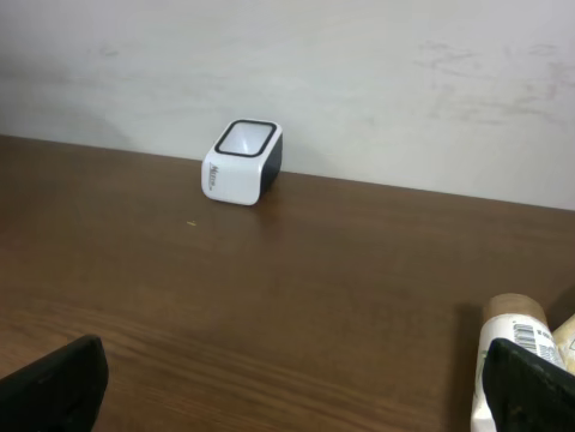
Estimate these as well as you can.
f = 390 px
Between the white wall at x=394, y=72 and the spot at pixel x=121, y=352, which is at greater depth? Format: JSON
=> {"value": "white wall at x=394, y=72"}
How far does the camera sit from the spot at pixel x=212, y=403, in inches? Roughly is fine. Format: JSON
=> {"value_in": 11}
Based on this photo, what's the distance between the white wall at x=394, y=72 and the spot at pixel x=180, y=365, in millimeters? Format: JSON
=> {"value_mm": 460}
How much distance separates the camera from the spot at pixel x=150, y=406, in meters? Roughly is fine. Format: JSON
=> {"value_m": 0.28}
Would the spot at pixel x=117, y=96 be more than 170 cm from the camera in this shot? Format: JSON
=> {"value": false}
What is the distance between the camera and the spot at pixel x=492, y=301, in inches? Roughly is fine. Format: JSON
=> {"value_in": 13}
